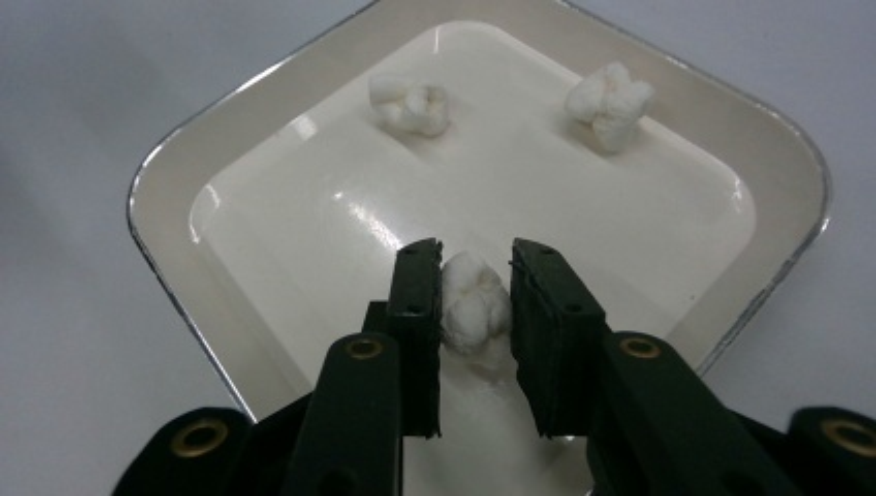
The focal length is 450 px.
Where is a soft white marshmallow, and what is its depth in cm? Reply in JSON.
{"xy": [410, 102], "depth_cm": 13.5}
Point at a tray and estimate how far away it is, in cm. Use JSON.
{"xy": [284, 193], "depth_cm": 14.6}
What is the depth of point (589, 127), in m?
0.144
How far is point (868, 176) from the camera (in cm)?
12.9
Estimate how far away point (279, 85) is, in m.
0.152
